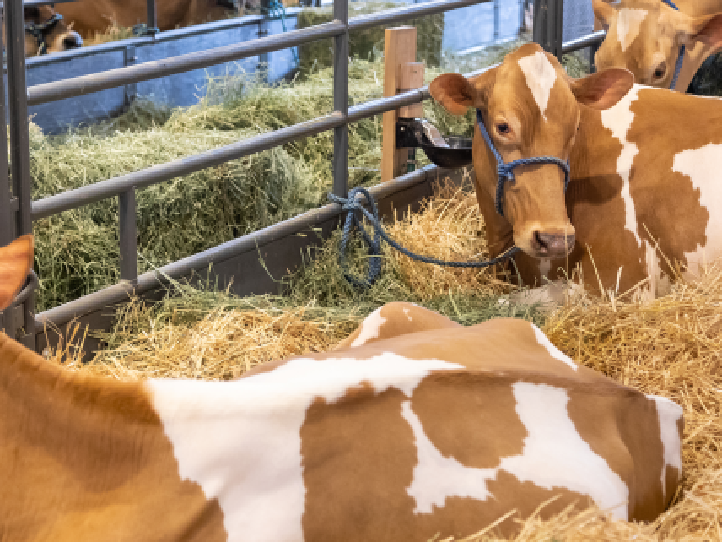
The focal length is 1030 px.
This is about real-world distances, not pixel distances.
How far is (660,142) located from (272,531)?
2480 mm

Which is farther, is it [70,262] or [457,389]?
[70,262]

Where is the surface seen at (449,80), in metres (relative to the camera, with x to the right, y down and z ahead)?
(0.30, -0.65, 3.51)

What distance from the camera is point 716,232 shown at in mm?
3579

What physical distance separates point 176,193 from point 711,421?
2.50m

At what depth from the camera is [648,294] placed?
142 inches

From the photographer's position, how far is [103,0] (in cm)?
671

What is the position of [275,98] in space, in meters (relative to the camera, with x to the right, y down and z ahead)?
(-0.46, -0.94, 5.62)

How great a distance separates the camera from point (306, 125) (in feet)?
13.5

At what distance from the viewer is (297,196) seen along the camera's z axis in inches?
188

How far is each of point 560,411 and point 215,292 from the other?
1.85m

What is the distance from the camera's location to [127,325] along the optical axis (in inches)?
140

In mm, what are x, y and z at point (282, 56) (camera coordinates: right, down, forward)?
(-521, -1425, 6858)

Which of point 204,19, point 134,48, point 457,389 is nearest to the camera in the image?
point 457,389

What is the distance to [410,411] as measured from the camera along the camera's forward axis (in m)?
1.99

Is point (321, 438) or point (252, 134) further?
point (252, 134)

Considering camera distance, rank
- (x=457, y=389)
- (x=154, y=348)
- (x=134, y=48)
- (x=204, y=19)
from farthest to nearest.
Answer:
(x=204, y=19) → (x=134, y=48) → (x=154, y=348) → (x=457, y=389)

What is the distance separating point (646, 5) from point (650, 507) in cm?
301

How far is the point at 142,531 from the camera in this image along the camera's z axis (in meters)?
1.74

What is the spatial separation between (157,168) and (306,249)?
0.92m

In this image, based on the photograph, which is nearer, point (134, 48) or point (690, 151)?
point (690, 151)

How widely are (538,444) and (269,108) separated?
3753 mm

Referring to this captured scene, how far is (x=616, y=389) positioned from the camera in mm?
2241
